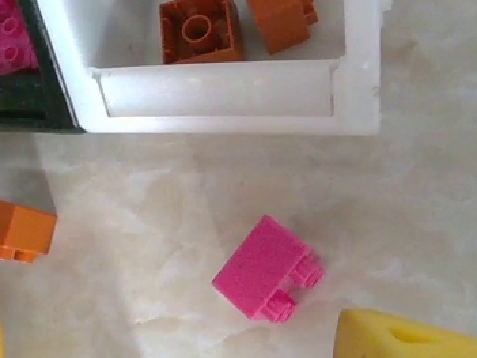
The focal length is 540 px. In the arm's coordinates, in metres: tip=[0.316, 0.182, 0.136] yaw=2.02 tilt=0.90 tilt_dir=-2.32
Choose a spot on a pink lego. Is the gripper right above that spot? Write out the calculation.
Pink lego: at (264, 270)
Spot straight below the gripper: (304, 337)
Offset right in the image ≈ -0.006 m
Offset up in the image ≈ 0.022 m
Image right, in the arm's axes = (cos(yaw), sin(yaw)) = (cos(2.02), sin(2.02)) = (-0.434, 0.901)
Image up, in the arm's axes = (-sin(yaw), cos(yaw)) = (-0.901, -0.434)
Move = offset right × image right + offset up × image up = -0.006 × (-0.434, 0.901) + 0.022 × (-0.901, -0.434) = (-0.017, -0.015) m
New position = tip + move = (0.316, 0.182) + (-0.017, -0.015) = (0.299, 0.167) m
Length of the move = √((-0.017)² + (-0.015)²) = 0.023 m
Lined up (within 0.02 m)? 0.023 ≥ 0.02, so no
